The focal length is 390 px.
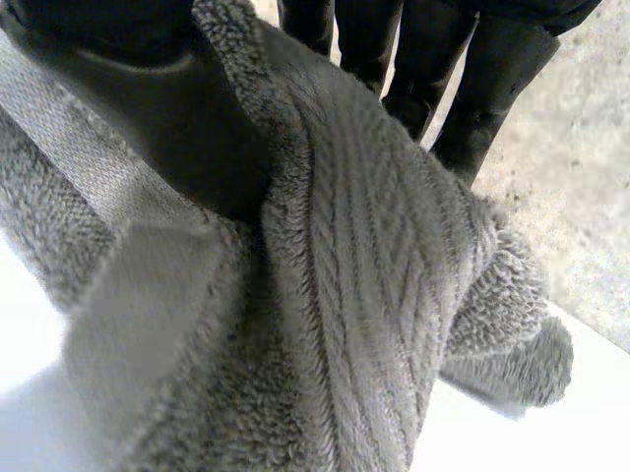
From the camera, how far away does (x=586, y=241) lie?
0.424 metres

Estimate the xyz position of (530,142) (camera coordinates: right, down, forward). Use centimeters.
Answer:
(24.6, -10.2, 43.3)

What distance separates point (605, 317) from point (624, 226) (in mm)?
102

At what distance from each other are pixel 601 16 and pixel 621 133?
119 mm

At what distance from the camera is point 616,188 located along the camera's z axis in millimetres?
404

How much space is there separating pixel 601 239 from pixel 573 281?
5.5cm

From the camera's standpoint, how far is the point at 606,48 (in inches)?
15.35

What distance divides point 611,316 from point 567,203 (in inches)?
5.27

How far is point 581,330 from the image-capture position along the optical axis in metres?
0.420

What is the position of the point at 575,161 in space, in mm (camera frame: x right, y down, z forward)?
(286, -77, 416)

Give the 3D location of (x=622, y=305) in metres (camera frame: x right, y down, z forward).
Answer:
(0.338, 0.079, 0.418)

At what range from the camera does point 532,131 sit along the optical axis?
1.412 ft

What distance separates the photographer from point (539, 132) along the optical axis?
16.81 inches

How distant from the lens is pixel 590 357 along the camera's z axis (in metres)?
0.377

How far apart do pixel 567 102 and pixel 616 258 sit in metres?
0.176

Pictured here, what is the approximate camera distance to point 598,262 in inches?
16.59

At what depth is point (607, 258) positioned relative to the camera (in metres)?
0.417
